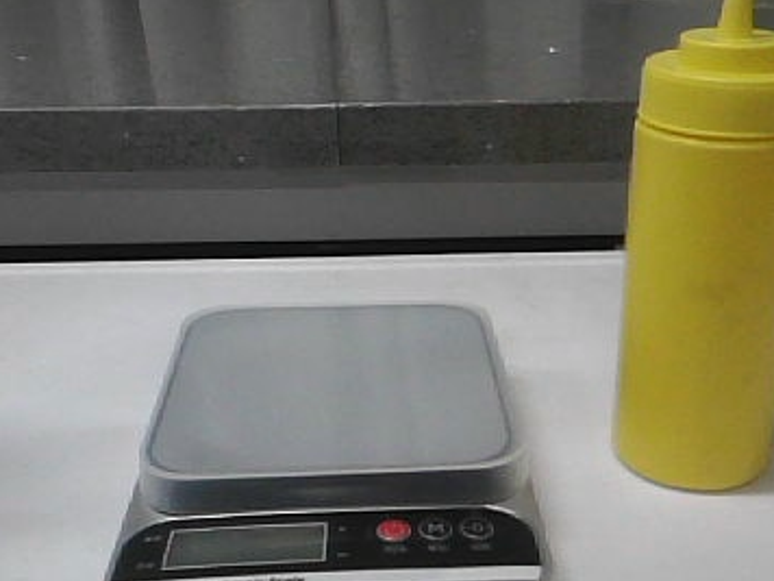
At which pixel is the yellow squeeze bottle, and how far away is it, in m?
(716, 227), 0.381 m
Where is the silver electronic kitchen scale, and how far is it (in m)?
(333, 503), 0.378 m
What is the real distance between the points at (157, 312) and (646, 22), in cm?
90.9
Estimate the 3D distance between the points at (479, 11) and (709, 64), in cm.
94.9
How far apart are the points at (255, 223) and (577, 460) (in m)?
0.306
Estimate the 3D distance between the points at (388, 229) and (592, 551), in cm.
33.5
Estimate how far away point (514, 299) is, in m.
0.601
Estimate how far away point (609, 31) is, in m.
1.251
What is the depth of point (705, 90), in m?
0.367
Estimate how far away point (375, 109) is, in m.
0.630
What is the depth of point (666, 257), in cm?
39.4
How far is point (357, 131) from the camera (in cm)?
63.4
